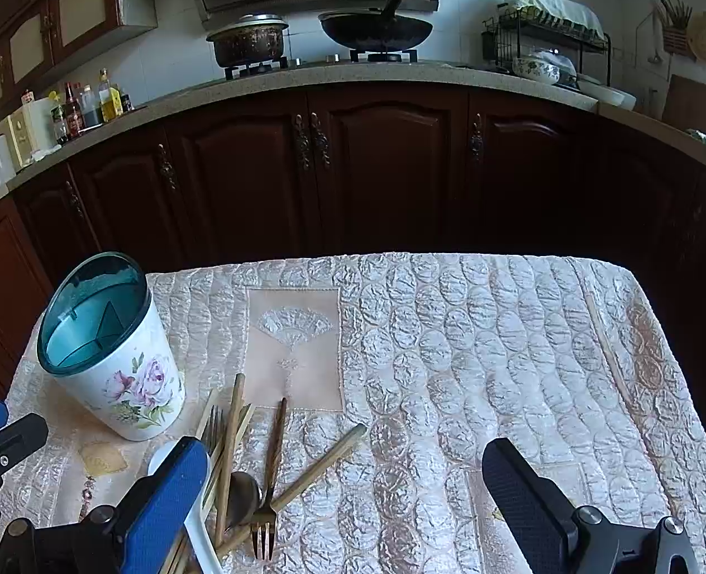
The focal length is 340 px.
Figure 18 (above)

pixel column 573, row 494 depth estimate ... 19.8 centimetres
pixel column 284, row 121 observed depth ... 84.0 centimetres
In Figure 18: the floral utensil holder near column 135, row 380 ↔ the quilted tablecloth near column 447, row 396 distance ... 27.1 centimetres
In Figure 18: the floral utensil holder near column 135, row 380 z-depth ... 22.9 centimetres
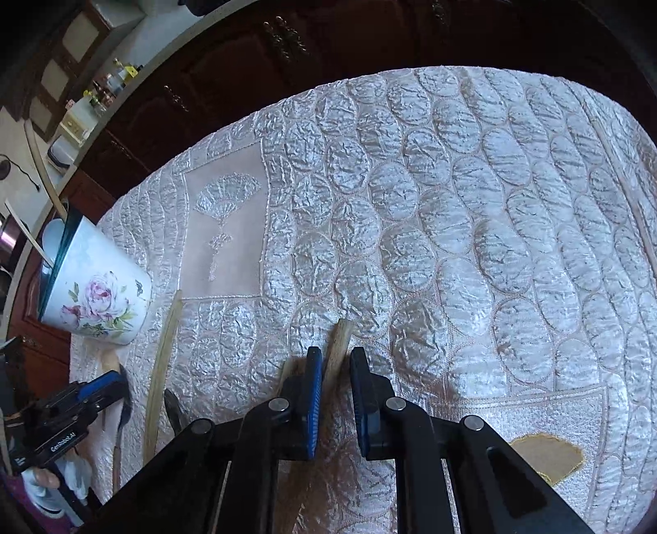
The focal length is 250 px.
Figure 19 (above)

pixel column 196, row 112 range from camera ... 63.6 centimetres
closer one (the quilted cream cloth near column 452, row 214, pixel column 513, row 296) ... pixel column 513, row 296
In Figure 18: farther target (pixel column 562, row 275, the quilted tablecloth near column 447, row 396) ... pixel column 562, row 275
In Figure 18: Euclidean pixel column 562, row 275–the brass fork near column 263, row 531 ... 42.0 centimetres
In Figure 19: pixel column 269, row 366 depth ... 14.3 centimetres
